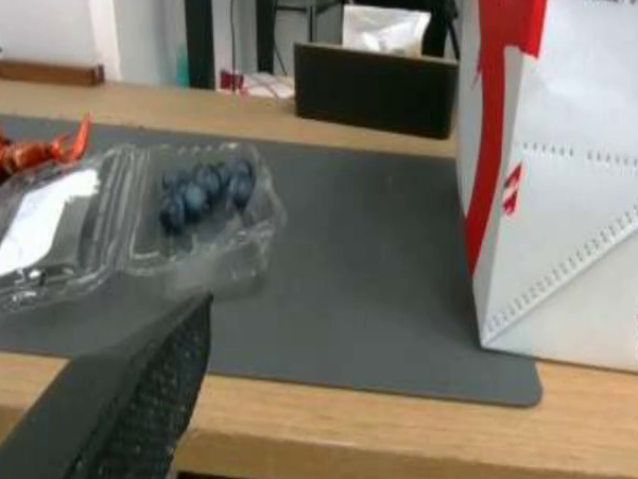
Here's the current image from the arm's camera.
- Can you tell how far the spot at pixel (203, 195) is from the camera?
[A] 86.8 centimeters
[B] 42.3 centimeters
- [B]
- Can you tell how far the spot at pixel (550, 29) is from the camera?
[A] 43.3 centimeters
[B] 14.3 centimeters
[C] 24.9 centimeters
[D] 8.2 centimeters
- [C]
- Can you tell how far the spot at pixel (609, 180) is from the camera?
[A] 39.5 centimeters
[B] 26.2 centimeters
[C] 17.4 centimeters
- [B]
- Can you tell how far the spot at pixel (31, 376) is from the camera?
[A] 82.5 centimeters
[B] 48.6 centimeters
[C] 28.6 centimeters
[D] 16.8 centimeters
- [C]
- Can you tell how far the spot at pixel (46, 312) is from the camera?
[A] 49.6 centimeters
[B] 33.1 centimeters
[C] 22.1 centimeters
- [B]
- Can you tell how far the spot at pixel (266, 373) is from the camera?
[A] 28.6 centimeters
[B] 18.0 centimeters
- [A]
